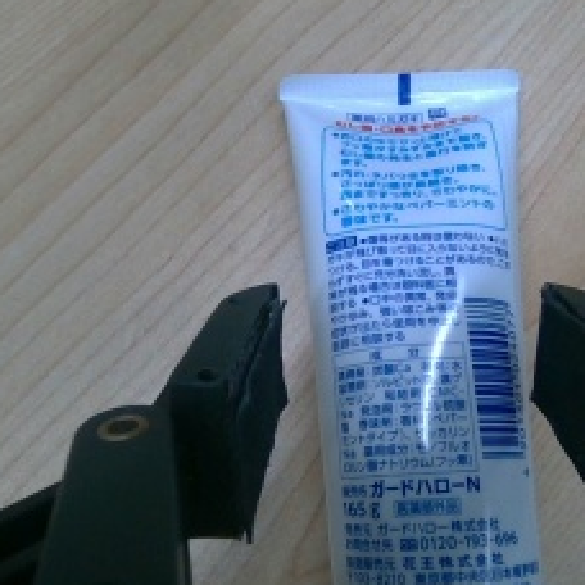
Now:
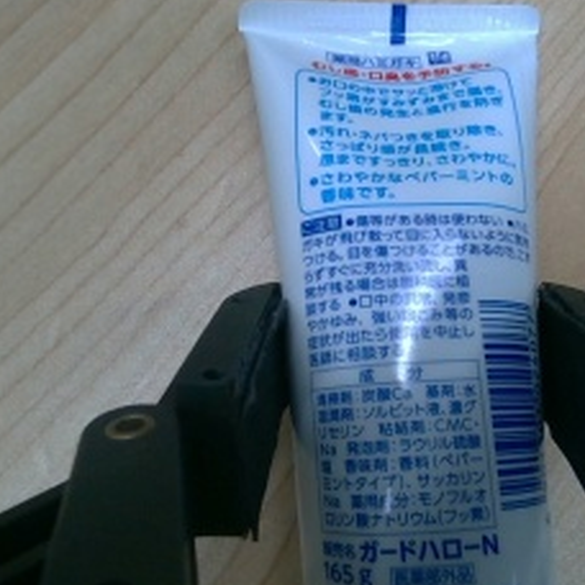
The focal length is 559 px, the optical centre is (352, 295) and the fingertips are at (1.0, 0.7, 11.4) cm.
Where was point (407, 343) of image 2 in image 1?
[407, 330]
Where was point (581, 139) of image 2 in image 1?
[557, 177]
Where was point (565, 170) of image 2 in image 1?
[546, 202]
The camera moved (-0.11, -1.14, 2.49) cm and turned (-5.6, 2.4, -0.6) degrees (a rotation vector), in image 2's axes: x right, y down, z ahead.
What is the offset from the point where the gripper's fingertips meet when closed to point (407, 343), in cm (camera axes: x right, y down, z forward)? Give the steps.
In image 1: (407, 330)
Lens distortion: small
With the camera's turn undone = (407, 330) rotated by (5.6, -2.4, 0.6) degrees = (383, 276)
Shift in y = 276 - 343 = -67 px
Pixels from centre = 276 - 295 = -19 px
Depth = (focal length · move down - pixels from centre · move ahead) / shift = (559 · (-1.14) - (-19) · 2.49) / (-67) = (-637.26 - (-47.31)) / (-67) = -589.95 / (-67) = 8.8 cm
Right of the camera = (x - centre x) · depth / focal length = (407 - 352) · 8.8 / 559 = 0.9 cm
Down from the camera = (y - centre y) · depth / focal length = (343 - 295) · 8.8 / 559 = 0.8 cm
Offset = (right, down, depth) - fingertips = (0.9, 0.8, 8.8) - (1.0, 0.7, 11.4) = (-0.1, 0.1, -2.6) cm
Would the fingertips close on that exact spot? yes
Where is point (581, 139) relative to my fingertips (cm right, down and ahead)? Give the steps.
In image 1: (557, 177)
Lens distortion: small
With the camera's turn undone = (557, 177) rotated by (5.6, -2.4, 0.6) degrees = (537, 123)
Shift in x = 537 - 581 = -44 px
Pixels from centre = 537 - 352 = 185 px
Depth = (focal length · move right - pixels from centre · move ahead) / shift = (559 · (-0.11) - 185 · 2.49) / (-44) = (-61.49 - 460.65) / (-44) = -522.14 / (-44) = 11.9 cm
Right of the camera = (x - centre x) · depth / focal length = (581 - 352) · 11.9 / 559 = 4.9 cm
Down from the camera = (y - centre y) · depth / focal length = (139 - 295) · 11.9 / 559 = -3.3 cm
Offset = (right, down, depth) - fingertips = (4.9, -3.3, 11.9) - (1.0, 0.7, 11.4) = (3.9, -4.0, 0.5) cm
Would the fingertips close on that exact spot? no
